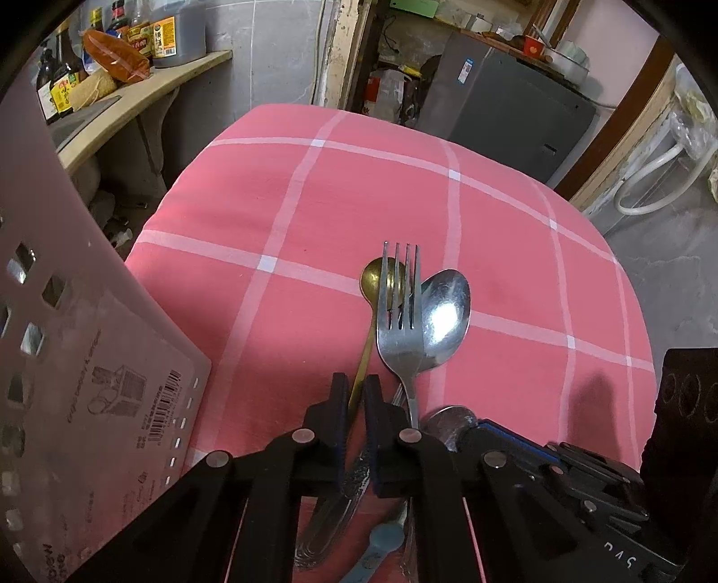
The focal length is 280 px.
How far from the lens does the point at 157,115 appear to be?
0.356 meters

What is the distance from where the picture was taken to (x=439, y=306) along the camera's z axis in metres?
0.135

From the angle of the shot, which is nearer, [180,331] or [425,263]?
[180,331]

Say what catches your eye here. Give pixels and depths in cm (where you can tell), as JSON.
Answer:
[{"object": "silver spoon", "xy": [444, 316], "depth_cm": 13.4}, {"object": "pink cloth", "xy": [314, 215], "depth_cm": 15.6}, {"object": "gold spoon", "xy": [375, 279], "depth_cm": 14.3}, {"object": "white basket", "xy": [67, 358]}, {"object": "fork", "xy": [401, 314], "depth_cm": 13.7}]

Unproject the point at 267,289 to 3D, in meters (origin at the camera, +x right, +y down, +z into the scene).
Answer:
(-0.045, -0.012, 0.139)

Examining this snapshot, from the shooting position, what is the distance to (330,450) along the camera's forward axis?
0.073 m

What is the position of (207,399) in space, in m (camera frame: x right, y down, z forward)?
(-0.069, 0.041, 0.112)

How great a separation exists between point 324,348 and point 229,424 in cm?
5.9

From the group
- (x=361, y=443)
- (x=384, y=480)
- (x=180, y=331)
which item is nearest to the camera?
(x=384, y=480)

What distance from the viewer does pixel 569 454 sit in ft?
0.356

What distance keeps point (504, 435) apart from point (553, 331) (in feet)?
0.306

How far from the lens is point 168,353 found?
0.078 metres

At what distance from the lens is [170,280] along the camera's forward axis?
0.428ft

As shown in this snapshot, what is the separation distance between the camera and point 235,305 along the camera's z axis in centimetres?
13.3

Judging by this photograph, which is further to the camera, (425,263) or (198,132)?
(198,132)

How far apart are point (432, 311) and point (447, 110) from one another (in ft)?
3.390

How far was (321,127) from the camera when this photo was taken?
0.189 metres

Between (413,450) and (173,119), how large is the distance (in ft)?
2.714
